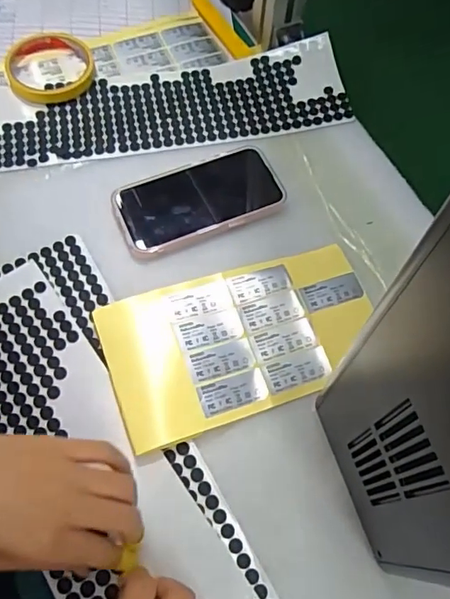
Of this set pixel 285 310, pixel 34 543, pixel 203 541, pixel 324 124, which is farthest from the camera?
pixel 324 124

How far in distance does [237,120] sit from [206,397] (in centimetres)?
29.2

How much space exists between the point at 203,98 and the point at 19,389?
344 mm

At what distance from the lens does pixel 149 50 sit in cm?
55.8

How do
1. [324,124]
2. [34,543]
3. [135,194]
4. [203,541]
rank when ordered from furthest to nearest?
[324,124]
[135,194]
[203,541]
[34,543]

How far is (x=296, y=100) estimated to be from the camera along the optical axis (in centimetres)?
52.9

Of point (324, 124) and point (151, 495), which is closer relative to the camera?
point (151, 495)

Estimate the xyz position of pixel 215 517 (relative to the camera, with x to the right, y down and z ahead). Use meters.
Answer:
(-0.007, 0.154, 0.353)

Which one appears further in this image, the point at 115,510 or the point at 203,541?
the point at 203,541

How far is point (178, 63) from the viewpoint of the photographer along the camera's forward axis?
1.811 ft

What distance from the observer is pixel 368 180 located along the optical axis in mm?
482

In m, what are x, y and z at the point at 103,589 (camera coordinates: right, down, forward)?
(-0.081, 0.193, 0.332)

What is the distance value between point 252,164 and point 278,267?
0.373 feet

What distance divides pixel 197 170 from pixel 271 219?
0.277 feet

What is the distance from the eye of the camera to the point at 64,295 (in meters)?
0.425

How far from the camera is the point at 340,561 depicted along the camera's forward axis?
351 mm

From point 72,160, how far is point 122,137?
0.178ft

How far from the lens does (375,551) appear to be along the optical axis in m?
0.332

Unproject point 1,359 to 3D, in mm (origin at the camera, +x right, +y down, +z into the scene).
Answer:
(-176, 47, 397)

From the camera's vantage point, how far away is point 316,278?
433mm

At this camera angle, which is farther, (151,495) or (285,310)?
(285,310)

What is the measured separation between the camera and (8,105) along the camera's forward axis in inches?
20.08

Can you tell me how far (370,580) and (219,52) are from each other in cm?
52.3
